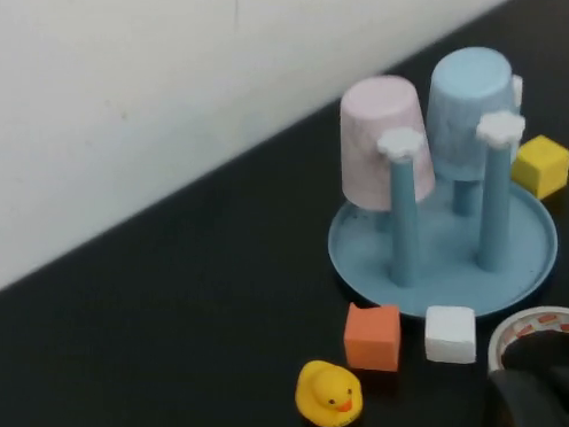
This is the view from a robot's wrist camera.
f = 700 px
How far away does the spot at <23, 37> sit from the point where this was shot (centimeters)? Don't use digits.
fifty-nine centimetres
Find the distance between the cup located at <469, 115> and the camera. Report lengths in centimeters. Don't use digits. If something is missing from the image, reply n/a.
fifty-four centimetres
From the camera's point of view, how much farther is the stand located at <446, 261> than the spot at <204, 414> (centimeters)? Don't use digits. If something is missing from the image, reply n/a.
nine centimetres
